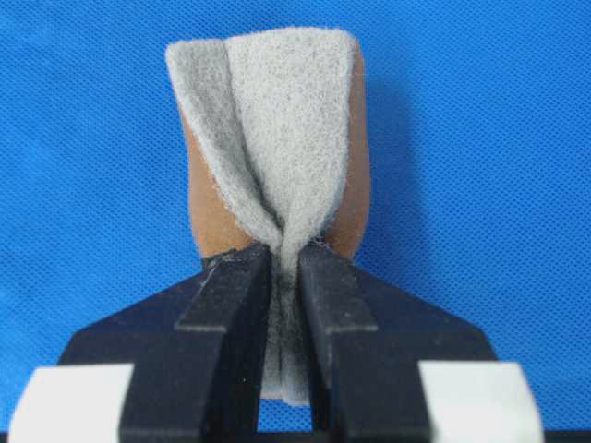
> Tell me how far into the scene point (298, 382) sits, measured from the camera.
Roughly 15.7 cm
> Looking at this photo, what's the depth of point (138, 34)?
Roughly 19.4 cm
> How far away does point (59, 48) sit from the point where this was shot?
Roughly 19.4 cm
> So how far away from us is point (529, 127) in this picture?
Roughly 18.6 cm
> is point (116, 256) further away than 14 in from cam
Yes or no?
No
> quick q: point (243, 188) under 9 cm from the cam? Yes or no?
No
